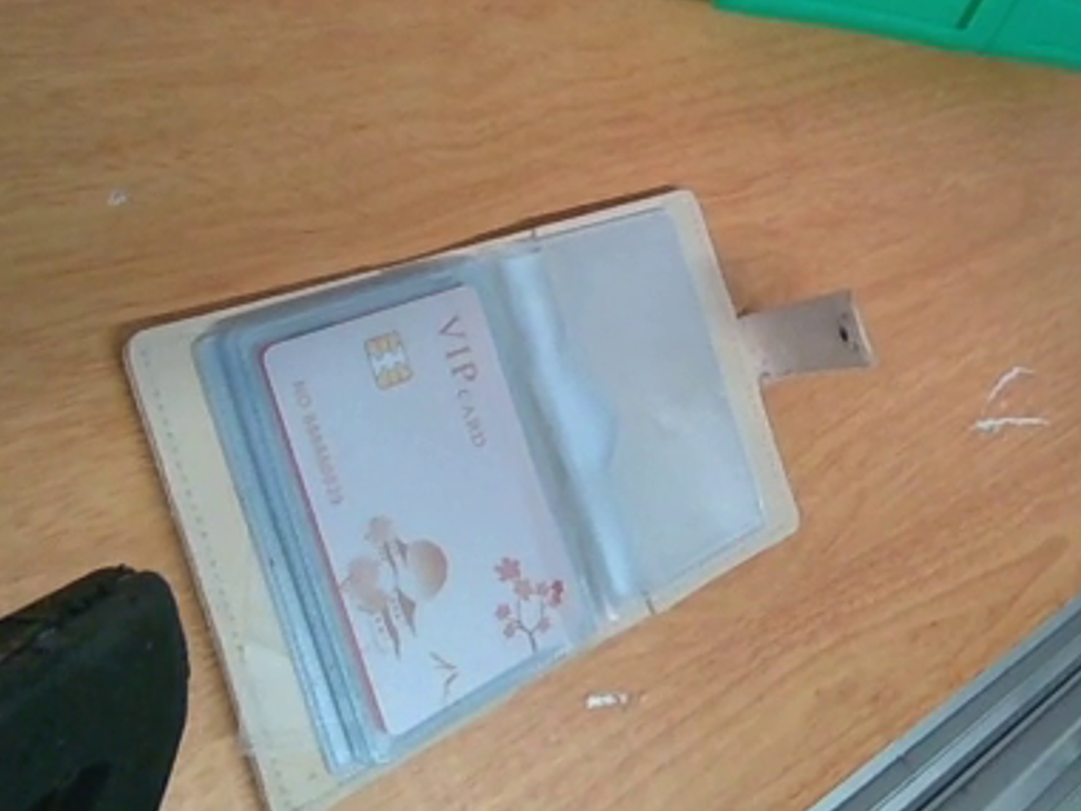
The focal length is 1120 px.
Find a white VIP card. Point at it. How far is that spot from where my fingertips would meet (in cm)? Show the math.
Where the fingertips would meet: at (701, 636), depth ~ 9.5 cm
White VIP card: at (408, 485), depth ~ 24.2 cm
Forward = object depth - fingertip depth = 24.2 - 9.5 = 14.7 cm
Right of the fingertips ~ -6.3 cm
Down from the fingertips ~ 1.9 cm
Distance = sqrt(forward**2 + right**2 + down**2) = sqrt(14.7**2 + (-6.3)**2 + 1.9**2) = 16.1 cm
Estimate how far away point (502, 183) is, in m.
0.29
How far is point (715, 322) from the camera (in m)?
0.32
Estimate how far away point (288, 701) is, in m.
0.22
